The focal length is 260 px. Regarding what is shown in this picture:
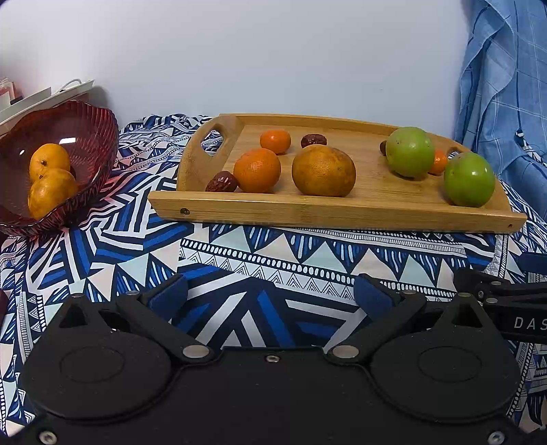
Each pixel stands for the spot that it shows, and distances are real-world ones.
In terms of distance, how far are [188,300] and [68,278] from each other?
0.115m

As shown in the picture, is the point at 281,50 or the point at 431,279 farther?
the point at 281,50

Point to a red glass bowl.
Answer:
[85, 137]

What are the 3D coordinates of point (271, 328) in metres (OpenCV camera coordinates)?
(0.000, 0.062, 0.133)

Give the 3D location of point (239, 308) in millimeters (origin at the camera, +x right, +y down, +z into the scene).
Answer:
(-19, 54, 143)

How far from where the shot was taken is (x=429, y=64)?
46.2 centimetres

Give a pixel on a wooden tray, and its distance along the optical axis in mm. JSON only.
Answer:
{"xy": [342, 209], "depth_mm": 180}

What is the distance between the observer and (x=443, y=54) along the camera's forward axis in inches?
17.29

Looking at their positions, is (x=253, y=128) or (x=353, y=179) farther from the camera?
(x=253, y=128)

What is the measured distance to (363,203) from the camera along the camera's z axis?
17.9 centimetres

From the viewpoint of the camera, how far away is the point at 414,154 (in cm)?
22.8

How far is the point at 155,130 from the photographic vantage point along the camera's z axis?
452 millimetres

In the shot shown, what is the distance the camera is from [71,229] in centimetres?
20.3

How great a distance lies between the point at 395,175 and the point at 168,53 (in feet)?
1.691

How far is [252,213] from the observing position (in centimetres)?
18.8

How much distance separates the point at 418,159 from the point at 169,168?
0.282 metres

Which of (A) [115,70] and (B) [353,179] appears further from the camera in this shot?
(A) [115,70]

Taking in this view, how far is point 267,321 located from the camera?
0.136 meters

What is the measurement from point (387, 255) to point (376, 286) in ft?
0.241
